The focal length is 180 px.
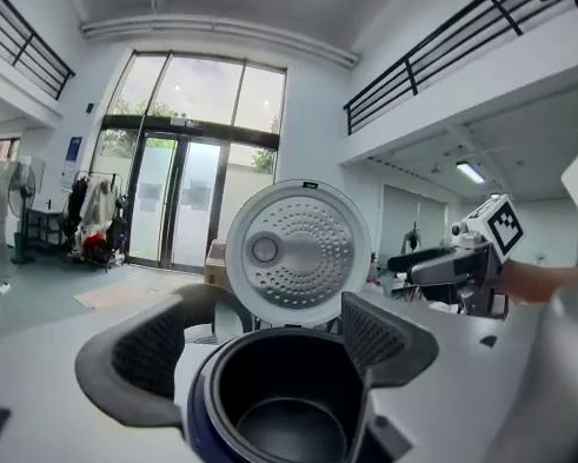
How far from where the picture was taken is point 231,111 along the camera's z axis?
3280 mm

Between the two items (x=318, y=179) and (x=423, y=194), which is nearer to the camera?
(x=318, y=179)

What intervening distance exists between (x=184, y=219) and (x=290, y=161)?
2.477 meters

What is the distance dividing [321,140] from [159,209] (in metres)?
3.758

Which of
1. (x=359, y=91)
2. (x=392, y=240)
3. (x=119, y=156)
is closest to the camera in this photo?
(x=119, y=156)

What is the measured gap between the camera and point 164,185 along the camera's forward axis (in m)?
3.010

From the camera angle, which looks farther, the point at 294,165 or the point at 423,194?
the point at 423,194

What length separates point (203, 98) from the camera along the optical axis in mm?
3057

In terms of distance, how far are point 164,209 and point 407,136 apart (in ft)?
14.512

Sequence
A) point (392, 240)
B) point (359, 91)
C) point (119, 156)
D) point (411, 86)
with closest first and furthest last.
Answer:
point (411, 86)
point (119, 156)
point (359, 91)
point (392, 240)

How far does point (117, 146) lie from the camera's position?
2577mm

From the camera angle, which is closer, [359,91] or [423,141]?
[423,141]

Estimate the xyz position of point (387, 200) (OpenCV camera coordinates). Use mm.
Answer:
(2572, -740, 4366)

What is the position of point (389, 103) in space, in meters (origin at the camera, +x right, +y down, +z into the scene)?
(1.873, -2.229, 2.565)

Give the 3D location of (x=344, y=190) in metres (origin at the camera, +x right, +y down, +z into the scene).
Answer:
(1.248, -0.901, 3.892)

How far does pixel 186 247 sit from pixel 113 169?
2403 mm

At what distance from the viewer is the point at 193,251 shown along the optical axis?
3.330 meters

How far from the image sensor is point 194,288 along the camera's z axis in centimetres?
108.1

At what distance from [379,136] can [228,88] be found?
134.15 inches

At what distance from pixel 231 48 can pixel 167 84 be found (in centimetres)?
175.3

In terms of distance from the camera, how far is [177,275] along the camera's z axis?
10.033 feet

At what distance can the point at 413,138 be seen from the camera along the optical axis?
7.119ft

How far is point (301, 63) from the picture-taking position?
11.148 ft
